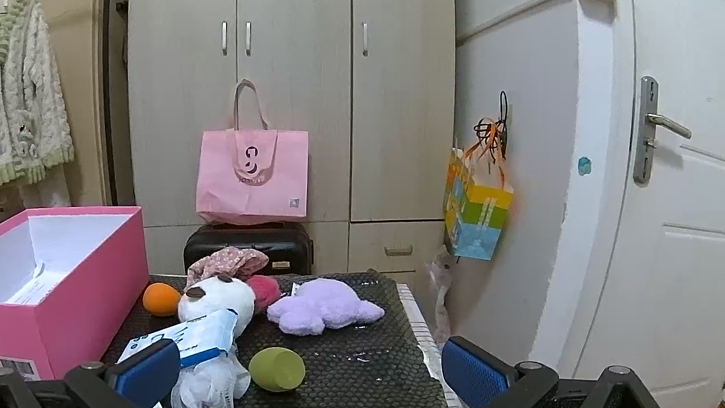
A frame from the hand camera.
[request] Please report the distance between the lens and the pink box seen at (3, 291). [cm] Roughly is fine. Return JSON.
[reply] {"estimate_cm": 45}
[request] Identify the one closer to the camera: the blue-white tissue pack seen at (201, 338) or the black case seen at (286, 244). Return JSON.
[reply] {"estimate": "blue-white tissue pack"}
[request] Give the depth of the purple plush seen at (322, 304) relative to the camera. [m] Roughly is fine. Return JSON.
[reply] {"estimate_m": 0.44}
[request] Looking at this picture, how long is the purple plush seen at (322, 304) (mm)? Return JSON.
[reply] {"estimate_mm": 101}
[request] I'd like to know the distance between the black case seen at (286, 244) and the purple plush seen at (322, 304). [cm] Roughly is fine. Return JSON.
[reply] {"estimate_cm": 68}
